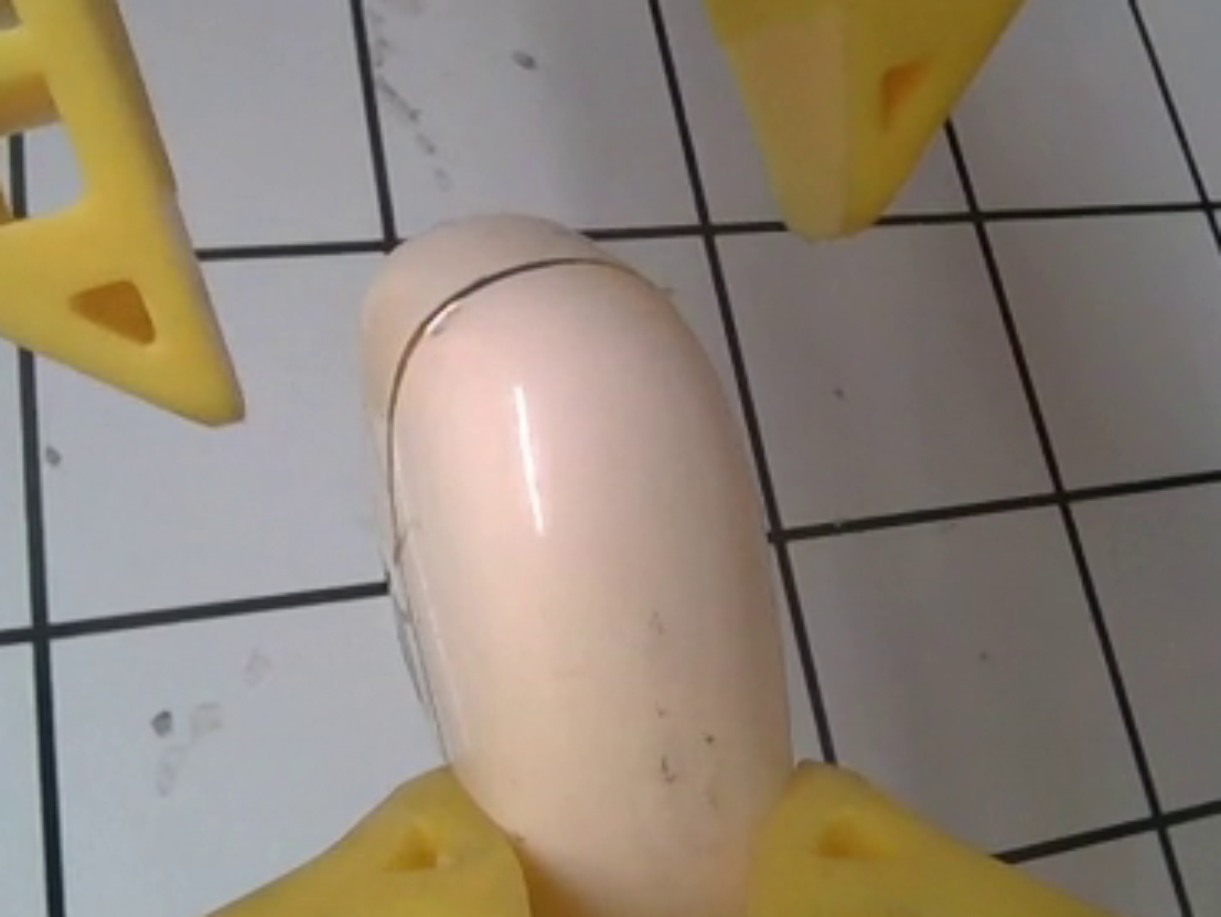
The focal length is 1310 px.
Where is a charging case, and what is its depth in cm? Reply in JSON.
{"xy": [557, 531], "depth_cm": 7.5}
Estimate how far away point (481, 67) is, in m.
0.41
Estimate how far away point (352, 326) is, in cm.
36.9
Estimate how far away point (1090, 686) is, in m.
0.39
